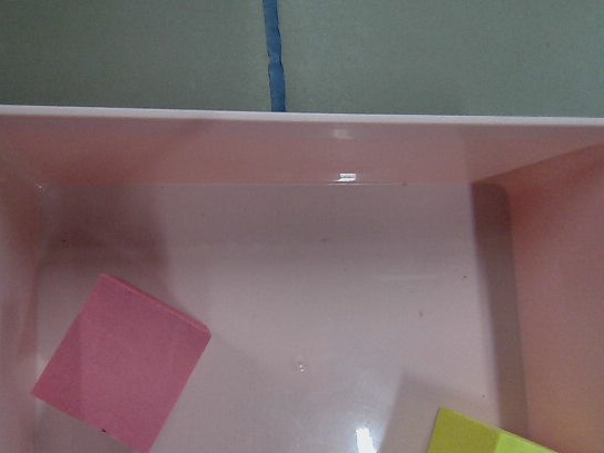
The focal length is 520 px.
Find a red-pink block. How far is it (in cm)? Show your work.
Location: (118, 371)
Endpoints: (89, 424), (156, 299)
Size in the image = √((156 - 89)² + (424 - 299)²) = 142 px
Physical size ≈ 6.4 cm
Depth = focal length × physical size / size in the image = 520 × 6.4 / 142 = 23.4 cm
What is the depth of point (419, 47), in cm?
35.8
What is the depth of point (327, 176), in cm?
32.1
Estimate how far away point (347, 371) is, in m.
0.320
